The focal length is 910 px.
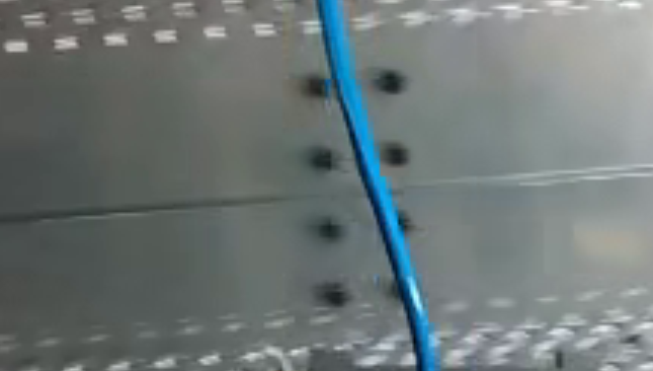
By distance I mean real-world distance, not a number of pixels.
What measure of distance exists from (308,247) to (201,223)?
0.046 m

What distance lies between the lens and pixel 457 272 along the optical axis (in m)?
0.397

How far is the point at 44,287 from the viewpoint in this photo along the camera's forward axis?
1.358 ft

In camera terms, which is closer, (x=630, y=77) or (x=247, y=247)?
(x=630, y=77)

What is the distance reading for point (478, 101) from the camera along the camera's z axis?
38.2 cm

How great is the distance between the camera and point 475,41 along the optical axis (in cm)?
37.8

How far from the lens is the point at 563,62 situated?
14.81 inches

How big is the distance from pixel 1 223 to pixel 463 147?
19.8 centimetres

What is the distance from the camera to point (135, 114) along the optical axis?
1.299 feet

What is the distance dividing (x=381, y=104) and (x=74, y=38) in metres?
0.125

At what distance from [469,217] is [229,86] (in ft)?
0.374

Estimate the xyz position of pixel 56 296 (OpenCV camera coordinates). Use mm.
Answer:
(-116, 49, 414)

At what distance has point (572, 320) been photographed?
0.398 meters

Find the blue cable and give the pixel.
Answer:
(365, 141)

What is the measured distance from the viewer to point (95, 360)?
419 millimetres

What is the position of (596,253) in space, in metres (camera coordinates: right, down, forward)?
(0.118, 0.029, 0.391)

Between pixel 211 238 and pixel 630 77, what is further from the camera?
pixel 211 238
